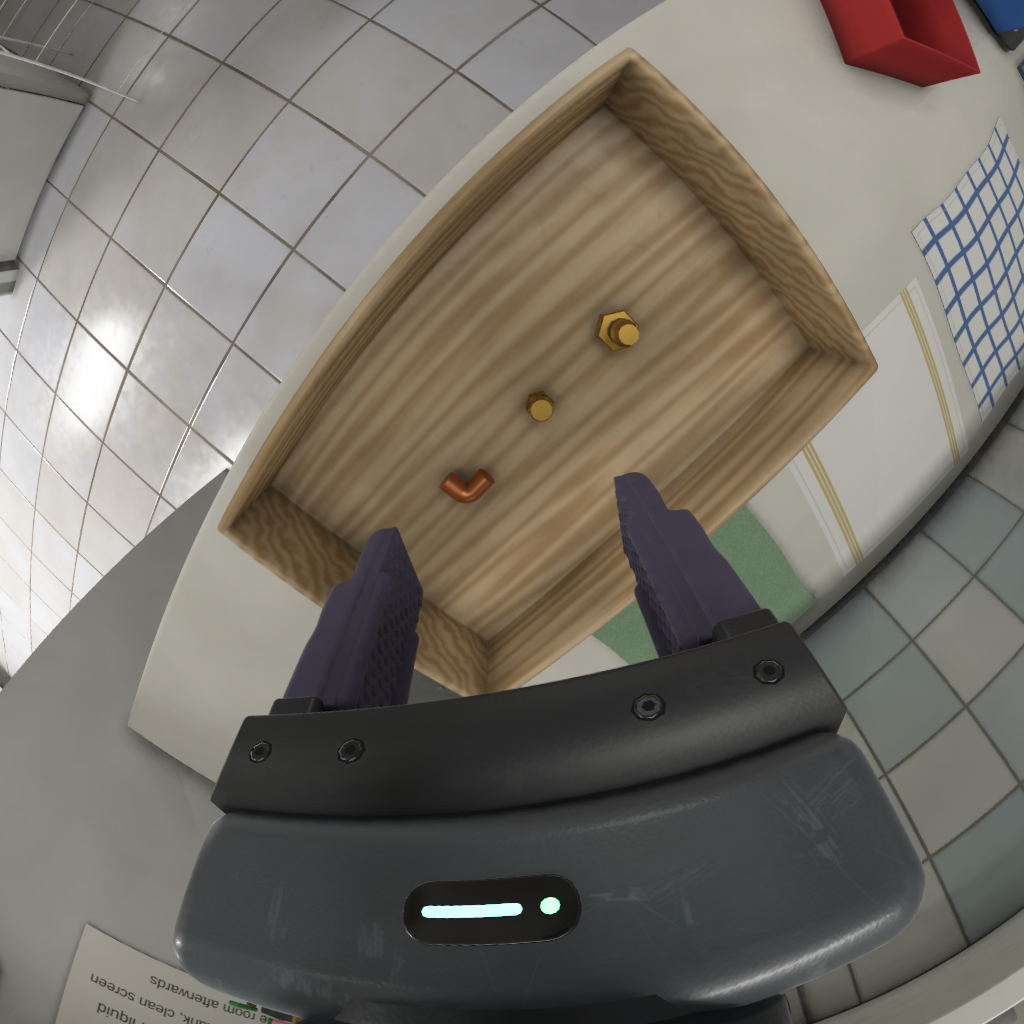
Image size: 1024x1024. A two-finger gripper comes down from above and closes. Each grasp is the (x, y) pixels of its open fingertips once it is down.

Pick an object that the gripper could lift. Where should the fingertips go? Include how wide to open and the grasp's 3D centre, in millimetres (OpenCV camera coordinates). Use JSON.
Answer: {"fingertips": [[511, 411], [564, 394]], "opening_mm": 42, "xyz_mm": [19, -81, 340]}

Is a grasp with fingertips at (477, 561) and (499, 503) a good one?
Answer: No

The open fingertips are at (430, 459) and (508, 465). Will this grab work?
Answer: No

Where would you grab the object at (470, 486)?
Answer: [[428, 474], [504, 486]]

